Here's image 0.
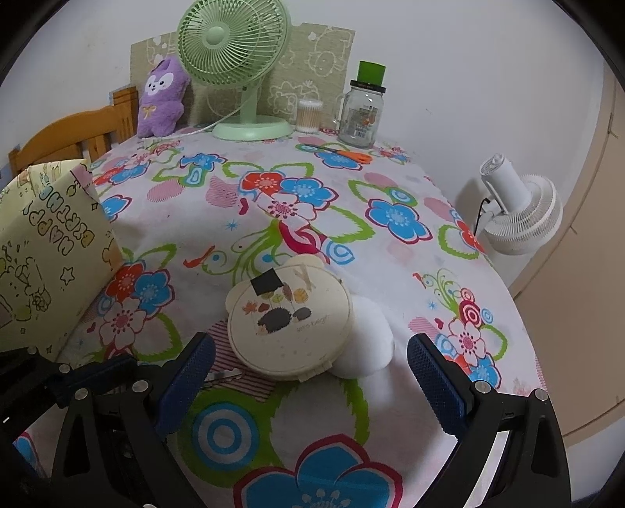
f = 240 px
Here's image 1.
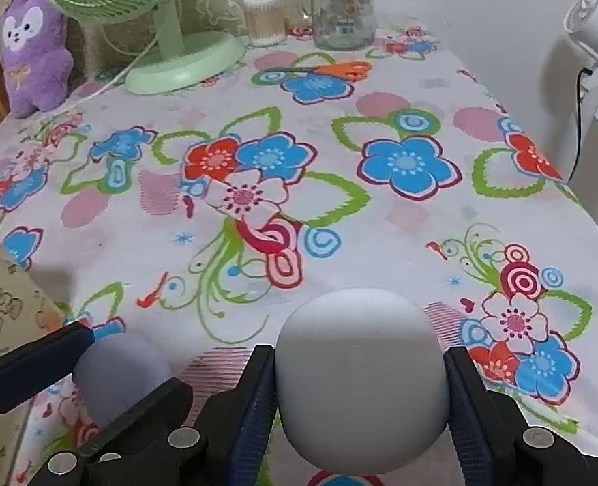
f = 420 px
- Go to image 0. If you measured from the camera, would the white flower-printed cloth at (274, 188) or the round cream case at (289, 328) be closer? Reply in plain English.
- The round cream case is closer.
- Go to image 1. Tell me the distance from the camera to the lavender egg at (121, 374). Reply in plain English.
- Somewhere near 0.137 m.
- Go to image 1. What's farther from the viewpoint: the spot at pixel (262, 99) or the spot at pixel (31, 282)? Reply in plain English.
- The spot at pixel (262, 99) is the farther one.
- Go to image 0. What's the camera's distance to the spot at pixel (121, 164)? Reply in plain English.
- Around 0.304 m.
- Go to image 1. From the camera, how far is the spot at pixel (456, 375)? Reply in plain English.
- That's 0.096 m.
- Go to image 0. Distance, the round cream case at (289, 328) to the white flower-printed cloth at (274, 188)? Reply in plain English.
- My estimate is 0.195 m.
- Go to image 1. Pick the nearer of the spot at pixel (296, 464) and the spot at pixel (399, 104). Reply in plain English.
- The closer one is the spot at pixel (296, 464).
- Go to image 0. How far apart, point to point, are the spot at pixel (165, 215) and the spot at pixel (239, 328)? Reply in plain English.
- About 0.164 m.
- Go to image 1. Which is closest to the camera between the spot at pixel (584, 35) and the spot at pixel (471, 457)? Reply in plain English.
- The nearer one is the spot at pixel (471, 457).
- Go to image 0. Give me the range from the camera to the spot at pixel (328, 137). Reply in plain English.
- Around 0.468 m.
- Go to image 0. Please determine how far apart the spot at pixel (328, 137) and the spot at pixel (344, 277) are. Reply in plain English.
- Looks like 0.408 m.
